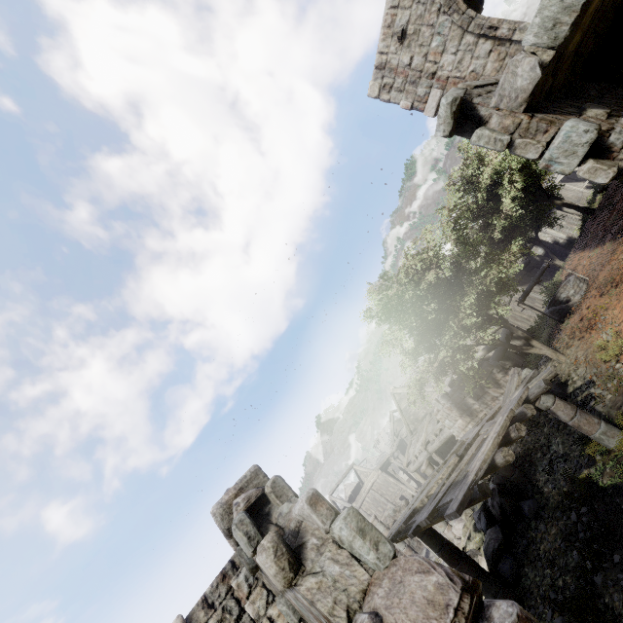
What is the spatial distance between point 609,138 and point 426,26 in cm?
772

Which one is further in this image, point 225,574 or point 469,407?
point 469,407

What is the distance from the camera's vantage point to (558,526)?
8.30 metres

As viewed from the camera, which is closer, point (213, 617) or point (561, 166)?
point (561, 166)

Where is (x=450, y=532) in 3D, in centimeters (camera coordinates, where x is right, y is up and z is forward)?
(662, -1056, 1486)

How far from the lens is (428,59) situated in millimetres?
8953

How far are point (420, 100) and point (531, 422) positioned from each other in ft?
39.0

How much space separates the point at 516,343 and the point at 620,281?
1224cm

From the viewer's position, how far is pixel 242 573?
17.7 feet

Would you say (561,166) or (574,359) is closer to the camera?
(561,166)

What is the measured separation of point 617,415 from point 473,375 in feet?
15.3

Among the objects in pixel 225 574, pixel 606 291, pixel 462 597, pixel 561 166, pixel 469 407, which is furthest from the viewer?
pixel 469 407

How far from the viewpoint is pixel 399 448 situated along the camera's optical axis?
153 feet

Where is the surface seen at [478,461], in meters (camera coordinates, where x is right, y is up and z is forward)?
(3.51, -3.16, 6.55)

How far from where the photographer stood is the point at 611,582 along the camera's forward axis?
6.20 m

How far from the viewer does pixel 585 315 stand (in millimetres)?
11266

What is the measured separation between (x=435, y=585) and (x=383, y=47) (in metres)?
12.5

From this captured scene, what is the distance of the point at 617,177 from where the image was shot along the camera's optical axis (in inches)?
151

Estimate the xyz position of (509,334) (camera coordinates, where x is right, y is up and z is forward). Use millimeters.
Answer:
(12172, -1406, 19141)

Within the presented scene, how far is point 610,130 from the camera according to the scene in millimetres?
3703

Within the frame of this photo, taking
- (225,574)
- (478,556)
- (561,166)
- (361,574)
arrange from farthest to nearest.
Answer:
(478,556), (225,574), (561,166), (361,574)

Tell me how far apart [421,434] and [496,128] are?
76.2 ft

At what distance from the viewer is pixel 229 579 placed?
559 centimetres
